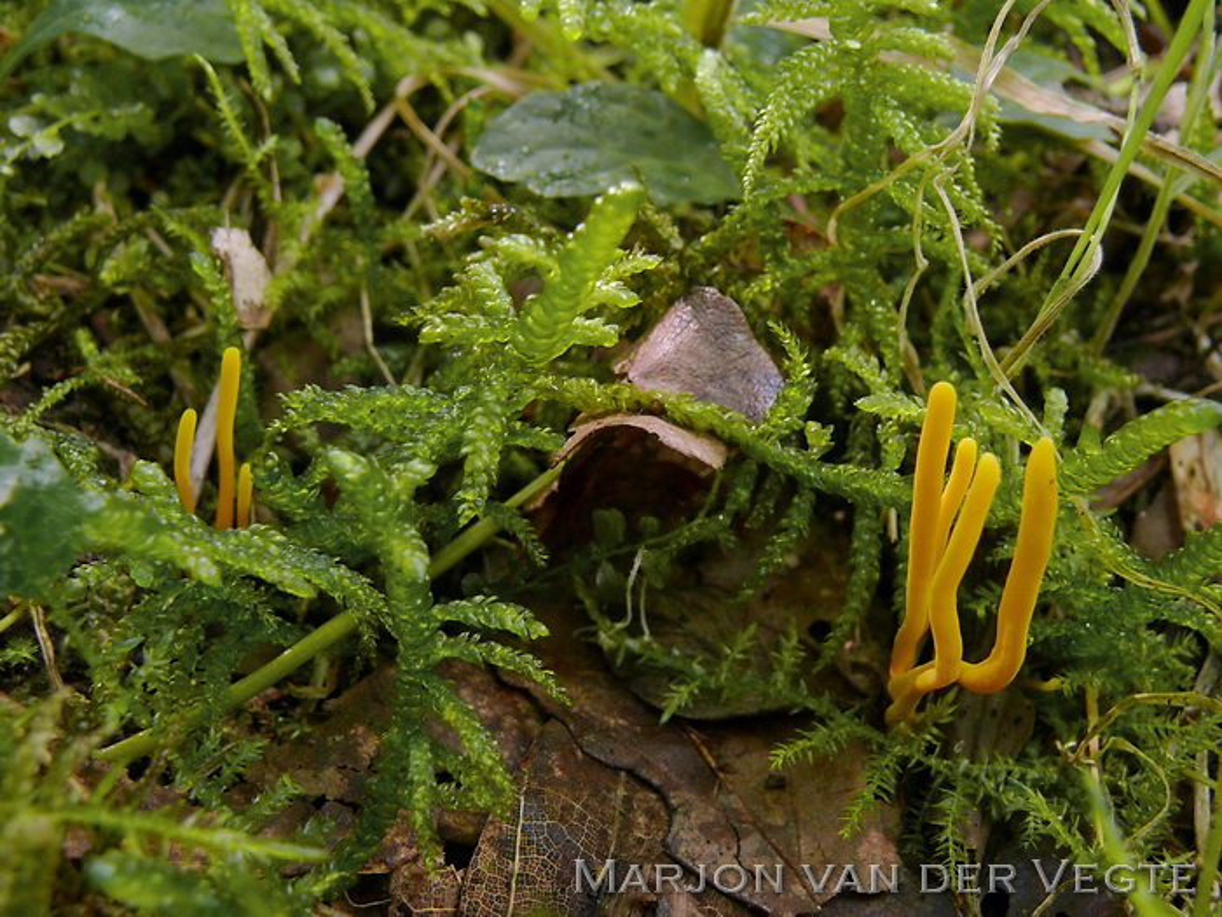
Please estimate how far the plant stem at (327,631) lies from the single yellow fungal club at (950,561). Give it in mm. A rough figure will do. Digits only. Answer: 74
Say which is more distant from the camera: the small green plant leaf at (604,145) or the plant stem at (327,631). Answer: small green plant leaf
How far is the single yellow fungal club at (950,561) from me, looking through this camera? Give it in mm. A rough figure will do. Digits only. Answer: 155
the camera and the point at (594,537) less than 300 mm apart? (Y/N) Answer: Y
What depth would a depth sensor at the camera report for the curled dry leaf at (671,451)? Give it in mm. A rough figure will do. Digits only. Answer: 183
